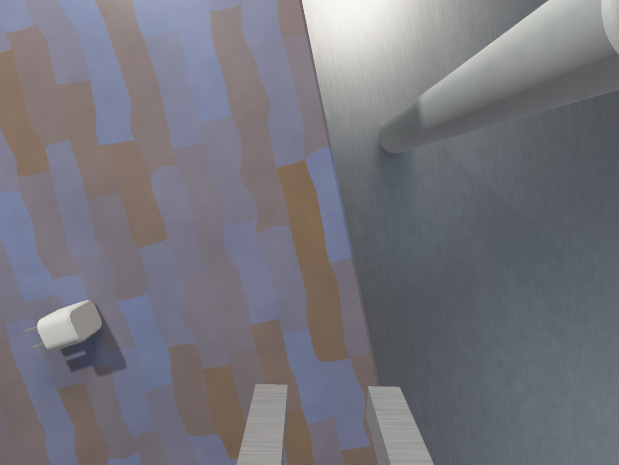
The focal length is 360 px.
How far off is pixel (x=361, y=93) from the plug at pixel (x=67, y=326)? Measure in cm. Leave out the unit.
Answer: 84.6
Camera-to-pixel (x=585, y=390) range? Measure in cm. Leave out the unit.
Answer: 103.5
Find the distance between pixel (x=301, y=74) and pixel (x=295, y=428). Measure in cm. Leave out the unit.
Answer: 26.9
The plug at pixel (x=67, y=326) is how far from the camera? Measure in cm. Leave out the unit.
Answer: 24.0
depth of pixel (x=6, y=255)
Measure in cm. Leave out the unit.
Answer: 26.4
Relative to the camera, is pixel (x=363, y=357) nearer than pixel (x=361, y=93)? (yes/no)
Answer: yes
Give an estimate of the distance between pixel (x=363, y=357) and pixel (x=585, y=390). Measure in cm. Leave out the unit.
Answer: 112.8
